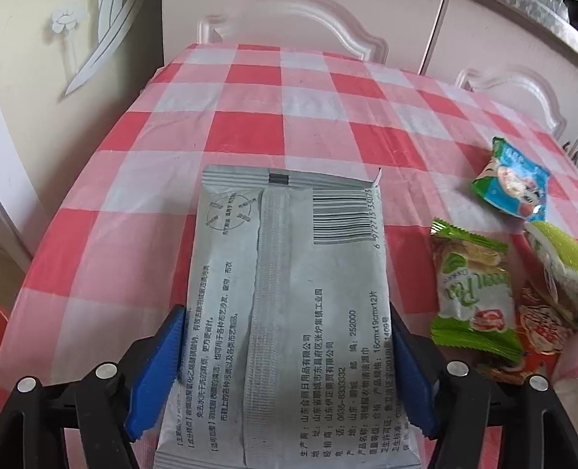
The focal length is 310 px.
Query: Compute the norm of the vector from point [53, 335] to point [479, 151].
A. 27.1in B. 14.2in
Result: B.
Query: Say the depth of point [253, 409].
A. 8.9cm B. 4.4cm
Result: A.
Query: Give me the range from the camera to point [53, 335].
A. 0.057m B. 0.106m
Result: B.
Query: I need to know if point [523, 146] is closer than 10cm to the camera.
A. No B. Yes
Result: A.
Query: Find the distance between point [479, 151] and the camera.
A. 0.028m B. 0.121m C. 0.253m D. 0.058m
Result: C.
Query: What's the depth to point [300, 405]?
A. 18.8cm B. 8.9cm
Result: B.
